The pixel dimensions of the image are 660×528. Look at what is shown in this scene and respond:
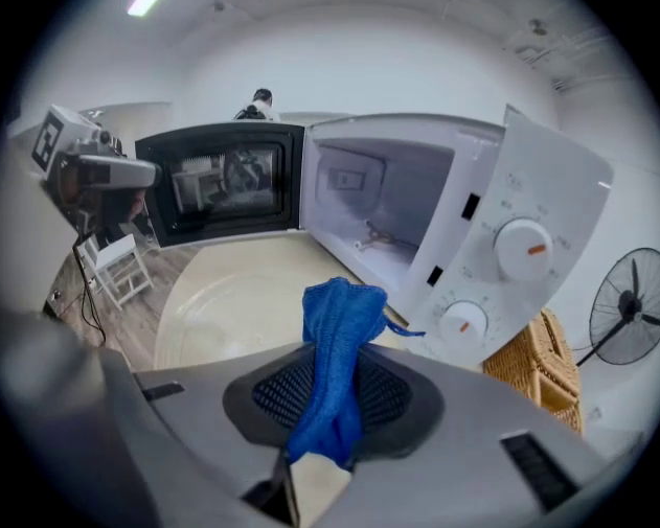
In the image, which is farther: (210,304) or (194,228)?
(194,228)

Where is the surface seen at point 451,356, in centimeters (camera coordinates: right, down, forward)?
(11.9, 9.1, 11.8)

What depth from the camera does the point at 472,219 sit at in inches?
4.30

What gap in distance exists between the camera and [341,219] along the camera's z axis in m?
0.422

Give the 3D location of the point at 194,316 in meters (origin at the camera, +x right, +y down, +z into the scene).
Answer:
(-0.190, 0.072, 0.176)

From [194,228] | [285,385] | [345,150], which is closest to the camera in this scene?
[285,385]

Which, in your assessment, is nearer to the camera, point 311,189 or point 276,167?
point 276,167

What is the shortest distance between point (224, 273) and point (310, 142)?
30.9cm

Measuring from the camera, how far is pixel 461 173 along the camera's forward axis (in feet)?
0.350

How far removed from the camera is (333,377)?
8.9cm

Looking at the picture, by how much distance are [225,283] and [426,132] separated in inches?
13.32

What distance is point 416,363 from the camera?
0.218 ft

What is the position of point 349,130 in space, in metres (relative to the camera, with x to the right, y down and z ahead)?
(0.028, -0.198, 0.191)

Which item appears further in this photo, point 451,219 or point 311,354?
point 451,219

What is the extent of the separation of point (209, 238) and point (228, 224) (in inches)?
2.27

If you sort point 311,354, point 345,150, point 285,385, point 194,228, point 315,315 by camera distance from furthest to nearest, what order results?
point 345,150, point 194,228, point 315,315, point 311,354, point 285,385

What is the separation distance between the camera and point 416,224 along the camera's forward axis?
15.44 inches

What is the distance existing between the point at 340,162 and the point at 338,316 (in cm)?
39.1

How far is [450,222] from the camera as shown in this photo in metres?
0.130

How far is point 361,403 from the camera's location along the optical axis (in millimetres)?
85

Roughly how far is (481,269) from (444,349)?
0.089m

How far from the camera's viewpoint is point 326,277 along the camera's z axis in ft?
0.930

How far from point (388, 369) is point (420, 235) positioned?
0.384 metres
